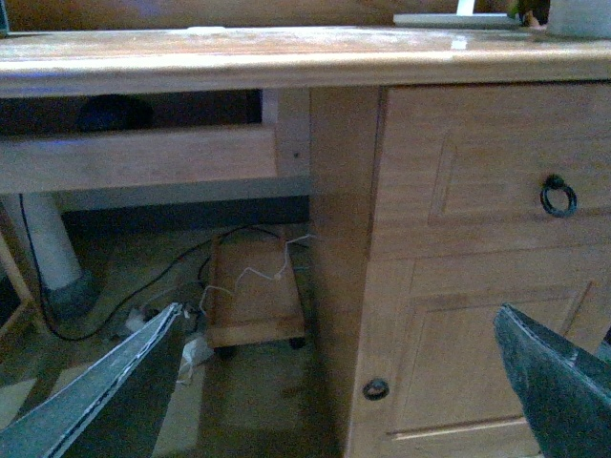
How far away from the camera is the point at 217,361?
0.967 m

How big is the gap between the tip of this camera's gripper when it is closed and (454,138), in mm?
329

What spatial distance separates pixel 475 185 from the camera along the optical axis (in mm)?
407

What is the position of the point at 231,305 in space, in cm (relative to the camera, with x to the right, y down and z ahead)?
(-20.1, 19.6, 103.0)

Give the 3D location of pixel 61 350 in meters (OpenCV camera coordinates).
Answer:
(-0.654, 0.314, 1.008)

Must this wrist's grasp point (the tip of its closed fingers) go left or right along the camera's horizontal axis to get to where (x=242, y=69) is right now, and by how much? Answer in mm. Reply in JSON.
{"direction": "left", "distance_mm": 58}

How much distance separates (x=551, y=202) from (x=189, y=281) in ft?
3.515

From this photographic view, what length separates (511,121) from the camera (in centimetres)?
36.9

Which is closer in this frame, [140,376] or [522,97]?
[140,376]

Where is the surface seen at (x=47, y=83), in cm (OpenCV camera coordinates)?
(-19.7, -11.5, 28.7)

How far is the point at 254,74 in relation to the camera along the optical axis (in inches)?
12.10

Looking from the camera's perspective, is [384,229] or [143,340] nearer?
[143,340]

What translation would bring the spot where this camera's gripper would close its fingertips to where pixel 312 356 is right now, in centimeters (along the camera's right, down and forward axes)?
(1.0, 29.2, 87.3)

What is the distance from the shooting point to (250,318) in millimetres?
991

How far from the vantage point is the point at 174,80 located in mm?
299

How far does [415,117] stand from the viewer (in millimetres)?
358

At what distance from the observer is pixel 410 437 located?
653 mm

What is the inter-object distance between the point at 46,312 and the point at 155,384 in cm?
125.0

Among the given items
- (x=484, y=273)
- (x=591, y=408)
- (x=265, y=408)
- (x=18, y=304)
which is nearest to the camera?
(x=591, y=408)

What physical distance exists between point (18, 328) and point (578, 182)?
1263 millimetres

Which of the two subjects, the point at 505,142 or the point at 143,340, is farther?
the point at 505,142

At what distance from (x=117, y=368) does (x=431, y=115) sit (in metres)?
0.352

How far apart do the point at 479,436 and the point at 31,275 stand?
3.701ft

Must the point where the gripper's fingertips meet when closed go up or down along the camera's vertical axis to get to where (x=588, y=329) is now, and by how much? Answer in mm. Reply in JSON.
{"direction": "down", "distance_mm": 122}

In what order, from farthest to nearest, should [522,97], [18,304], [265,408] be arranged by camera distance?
[18,304] → [265,408] → [522,97]

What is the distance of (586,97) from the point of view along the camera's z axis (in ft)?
1.192

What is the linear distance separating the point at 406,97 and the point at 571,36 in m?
0.274
